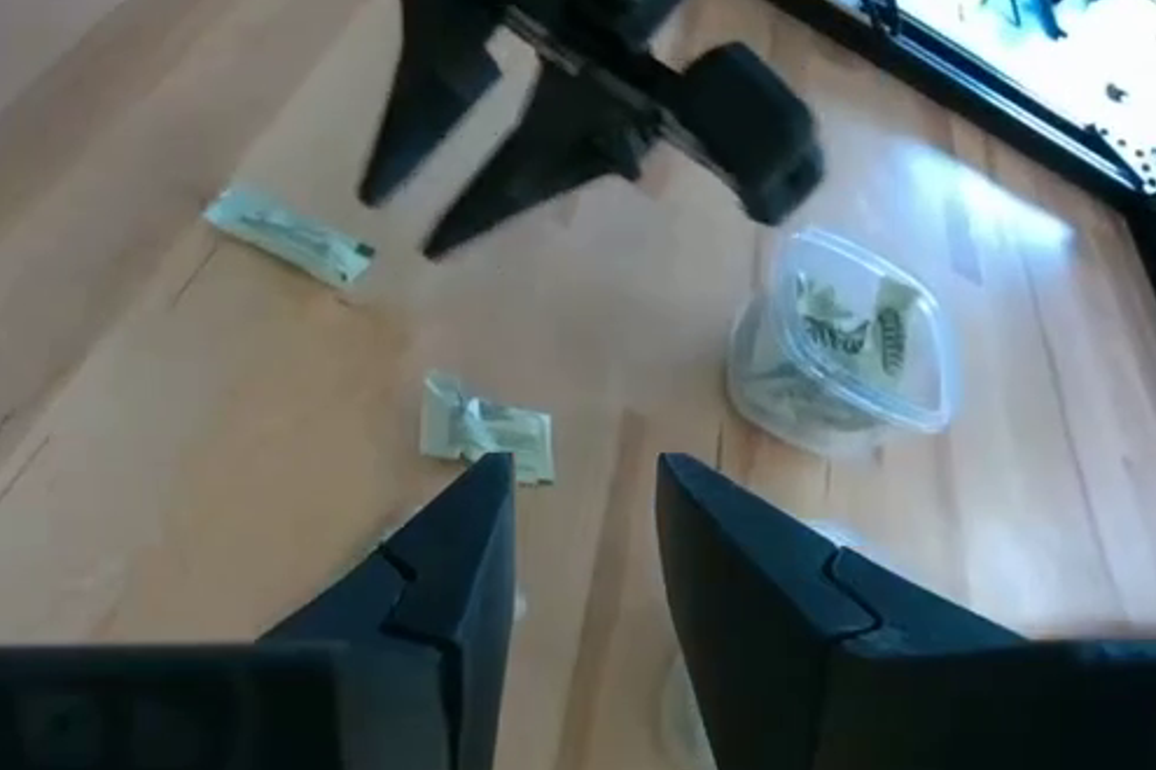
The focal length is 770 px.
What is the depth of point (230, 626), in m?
0.21
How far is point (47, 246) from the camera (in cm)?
24.8
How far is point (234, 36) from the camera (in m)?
0.33
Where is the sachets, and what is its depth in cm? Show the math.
Position in the image: (484, 425)
Endpoints: (422, 411), (552, 449)
Size in pixels = sqrt((552 - 422)**2 + (449 - 411)**2) = 135 px
Real size ~ 5.0 cm
Distance = focal length * real size / size in pixels = 770 * 5.0 / 135 = 28.5 cm
